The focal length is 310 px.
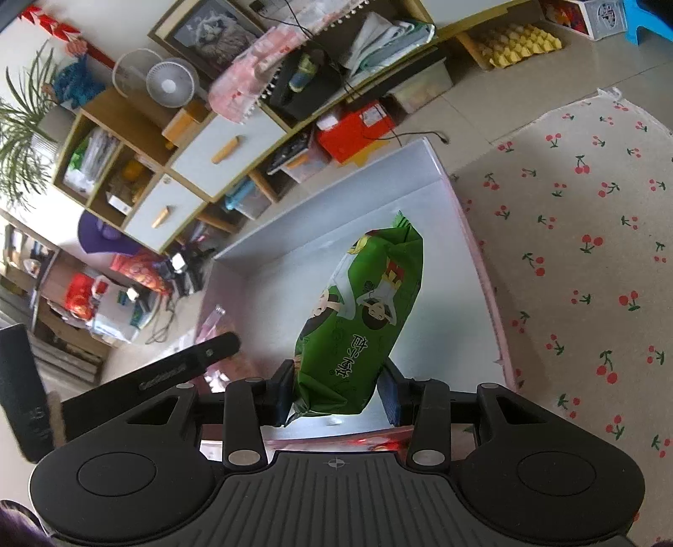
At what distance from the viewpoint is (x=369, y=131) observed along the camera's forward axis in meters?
0.888

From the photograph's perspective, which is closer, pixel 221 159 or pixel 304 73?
pixel 304 73

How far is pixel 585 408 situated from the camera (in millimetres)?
116

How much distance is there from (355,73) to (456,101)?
0.312 m

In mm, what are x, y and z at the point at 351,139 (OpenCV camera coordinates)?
(42, -472, 904)

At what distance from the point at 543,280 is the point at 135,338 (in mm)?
1975

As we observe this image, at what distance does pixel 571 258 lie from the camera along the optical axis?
0.502 ft

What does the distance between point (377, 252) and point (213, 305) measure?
0.832ft

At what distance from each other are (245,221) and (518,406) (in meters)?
1.249

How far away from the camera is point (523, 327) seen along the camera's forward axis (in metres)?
0.158

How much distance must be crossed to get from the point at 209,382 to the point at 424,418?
199 mm

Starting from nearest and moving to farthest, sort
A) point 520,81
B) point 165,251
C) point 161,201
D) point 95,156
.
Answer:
point 520,81 < point 95,156 < point 161,201 < point 165,251

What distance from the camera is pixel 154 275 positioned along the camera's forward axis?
1.332 meters

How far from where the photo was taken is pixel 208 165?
912 millimetres

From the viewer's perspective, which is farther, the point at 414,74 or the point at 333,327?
the point at 414,74

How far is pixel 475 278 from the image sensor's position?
0.190 m

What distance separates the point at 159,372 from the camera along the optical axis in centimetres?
15.1

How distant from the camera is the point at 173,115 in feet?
2.797

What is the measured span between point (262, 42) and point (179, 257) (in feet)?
2.835

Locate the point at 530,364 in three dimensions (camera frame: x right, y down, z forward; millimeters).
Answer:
(106, 41, 146)

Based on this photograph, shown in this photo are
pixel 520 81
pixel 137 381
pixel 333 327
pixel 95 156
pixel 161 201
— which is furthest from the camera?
pixel 161 201

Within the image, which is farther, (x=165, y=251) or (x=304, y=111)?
(x=165, y=251)

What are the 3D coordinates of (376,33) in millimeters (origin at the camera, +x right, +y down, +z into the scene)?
(108, -722, 660)
